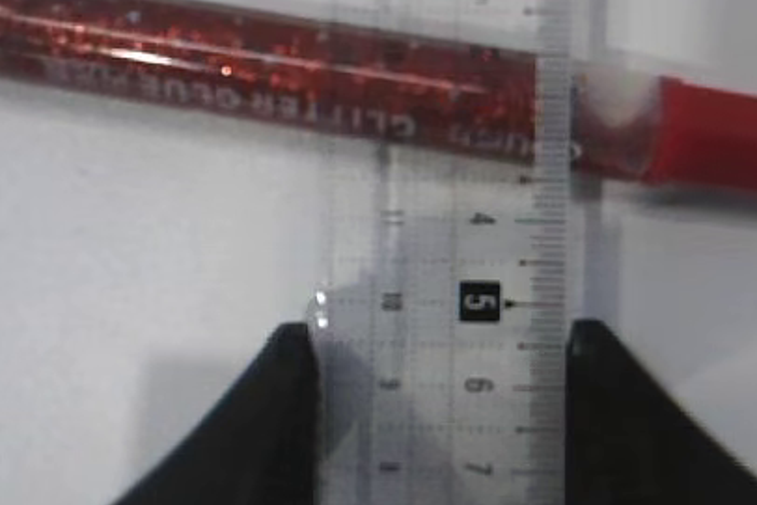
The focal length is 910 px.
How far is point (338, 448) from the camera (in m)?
0.116
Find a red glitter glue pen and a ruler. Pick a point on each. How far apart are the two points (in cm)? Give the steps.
Red glitter glue pen: at (27, 25), depth ≈ 11.1 cm
Ruler: at (442, 312), depth ≈ 11.2 cm
Offset across the image ≈ 6.1 cm
Depth offset = 11.2 - 11.1 = 0.1 cm
Total distance = sqrt(offset across the image^2 + depth offset^2) = sqrt(6.1^2 + 0.1^2) = 6.1 cm
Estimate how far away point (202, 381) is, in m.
0.124
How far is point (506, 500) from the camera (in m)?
0.111
